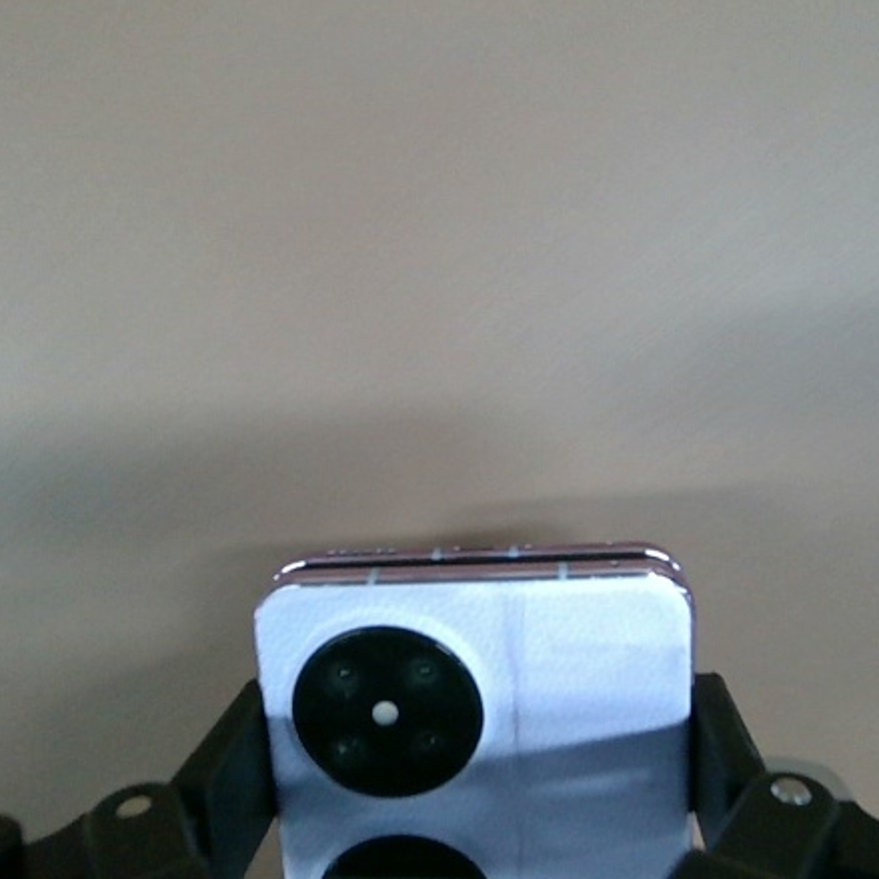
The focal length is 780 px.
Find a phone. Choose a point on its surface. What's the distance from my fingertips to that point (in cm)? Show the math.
Where the fingertips would meet: pixel (486, 697), depth ≈ 16.4 cm
Phone: pixel (477, 701), depth ≈ 13.1 cm
Forward = object depth - fingertip depth = 13.1 - 16.4 = -3.3 cm
Right of the fingertips ≈ 0.1 cm
Down from the fingertips ≈ -1.1 cm
Total distance = √(forward² + right² + down²) = √((-3.3)² + 0.1² + (-1.1)²) = 3.5 cm
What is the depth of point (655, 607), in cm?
13.1
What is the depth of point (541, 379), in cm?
19.5
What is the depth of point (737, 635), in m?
0.20
